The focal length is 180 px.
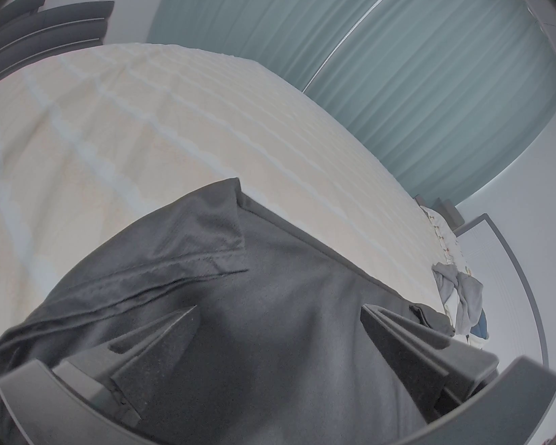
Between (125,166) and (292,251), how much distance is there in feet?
0.501

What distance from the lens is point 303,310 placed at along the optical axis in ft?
0.394

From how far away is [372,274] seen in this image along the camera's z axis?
210 millimetres

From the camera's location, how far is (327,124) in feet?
2.071

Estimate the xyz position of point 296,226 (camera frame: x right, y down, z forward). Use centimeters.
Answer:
(1.8, 0.4, 16.9)

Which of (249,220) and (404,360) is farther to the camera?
(249,220)

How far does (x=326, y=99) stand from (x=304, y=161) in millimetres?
1138

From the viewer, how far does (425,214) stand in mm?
1098

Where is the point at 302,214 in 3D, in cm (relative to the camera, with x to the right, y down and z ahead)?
(2.7, -0.9, 19.4)

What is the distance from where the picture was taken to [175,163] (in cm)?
13.5

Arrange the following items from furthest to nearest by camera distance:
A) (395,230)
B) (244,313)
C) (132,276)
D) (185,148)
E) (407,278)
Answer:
(395,230), (407,278), (185,148), (244,313), (132,276)

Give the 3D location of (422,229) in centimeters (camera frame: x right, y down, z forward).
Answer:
(67.2, 3.2, 67.2)

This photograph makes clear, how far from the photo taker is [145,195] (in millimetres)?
105

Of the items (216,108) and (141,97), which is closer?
(141,97)

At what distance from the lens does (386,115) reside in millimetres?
1005

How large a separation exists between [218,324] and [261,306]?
1.20 inches

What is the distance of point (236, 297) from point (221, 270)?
19 mm

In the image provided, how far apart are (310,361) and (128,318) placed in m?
0.112

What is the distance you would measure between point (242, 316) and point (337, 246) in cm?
13.8

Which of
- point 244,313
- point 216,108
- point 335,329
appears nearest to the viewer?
point 244,313

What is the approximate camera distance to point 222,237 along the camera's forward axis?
0.379 ft

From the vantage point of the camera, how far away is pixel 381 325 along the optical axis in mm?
67

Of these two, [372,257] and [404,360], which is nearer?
[404,360]
